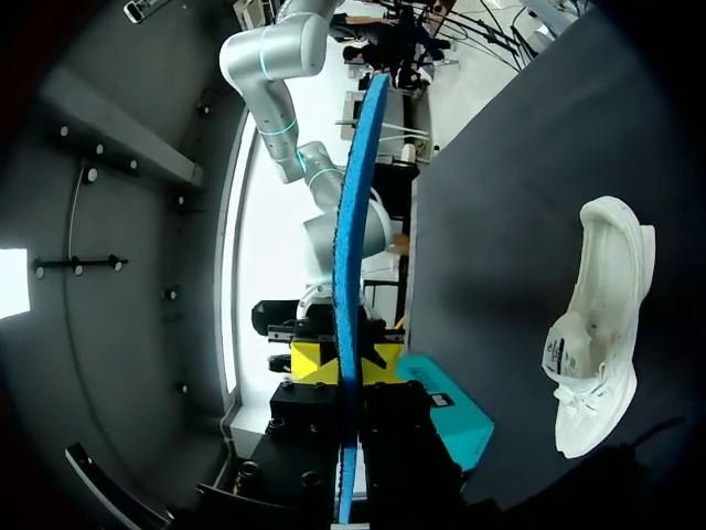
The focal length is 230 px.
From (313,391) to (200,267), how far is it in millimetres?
3399

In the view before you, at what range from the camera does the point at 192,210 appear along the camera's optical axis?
106.88 inches

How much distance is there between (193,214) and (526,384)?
144.49 inches

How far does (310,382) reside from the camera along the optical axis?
85mm

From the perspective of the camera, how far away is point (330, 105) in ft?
10.079

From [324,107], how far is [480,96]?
2.565m

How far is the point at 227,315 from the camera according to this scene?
111.89 inches

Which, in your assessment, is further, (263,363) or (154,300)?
(263,363)

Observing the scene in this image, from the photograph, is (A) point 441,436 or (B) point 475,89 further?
(B) point 475,89

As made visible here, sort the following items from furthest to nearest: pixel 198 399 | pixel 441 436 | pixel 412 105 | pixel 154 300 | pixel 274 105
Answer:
pixel 412 105, pixel 198 399, pixel 154 300, pixel 274 105, pixel 441 436

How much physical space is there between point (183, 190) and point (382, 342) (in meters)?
3.575

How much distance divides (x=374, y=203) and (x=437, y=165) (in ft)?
1.499

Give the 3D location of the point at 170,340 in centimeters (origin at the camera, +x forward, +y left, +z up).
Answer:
(251.6, 261.9, -101.2)

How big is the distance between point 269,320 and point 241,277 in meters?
1.369

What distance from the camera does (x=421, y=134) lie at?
2726 mm

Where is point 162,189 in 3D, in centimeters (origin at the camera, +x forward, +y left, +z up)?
(214.9, 244.5, 105.4)

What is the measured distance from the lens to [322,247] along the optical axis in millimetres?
368

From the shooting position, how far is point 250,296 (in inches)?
124.28

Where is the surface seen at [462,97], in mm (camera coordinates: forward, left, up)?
(1635, -1103, 1709)

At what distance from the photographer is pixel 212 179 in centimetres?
273.8

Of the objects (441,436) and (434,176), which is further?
(434,176)

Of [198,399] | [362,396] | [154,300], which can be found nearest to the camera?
[362,396]

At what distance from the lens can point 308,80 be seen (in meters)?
3.002
